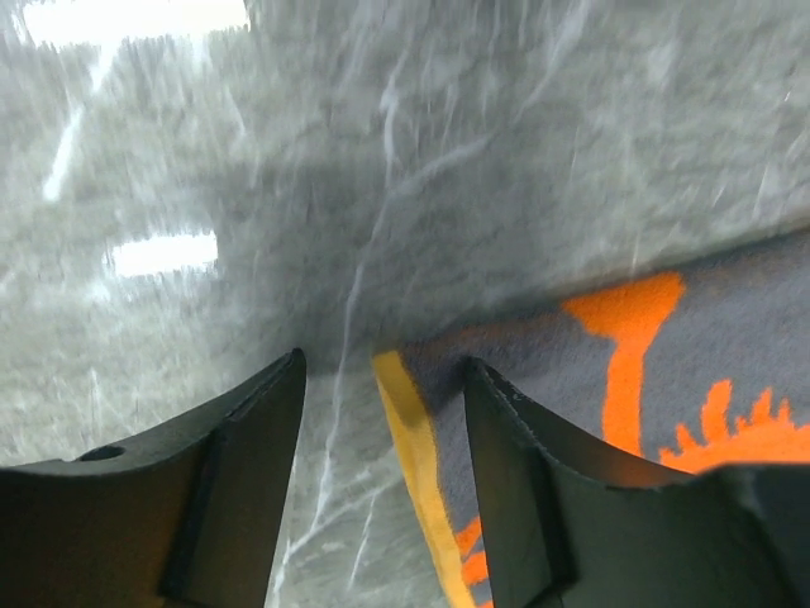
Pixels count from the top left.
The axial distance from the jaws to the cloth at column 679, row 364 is 0.012 m.
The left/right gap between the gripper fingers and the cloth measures 0.100 m to the right.
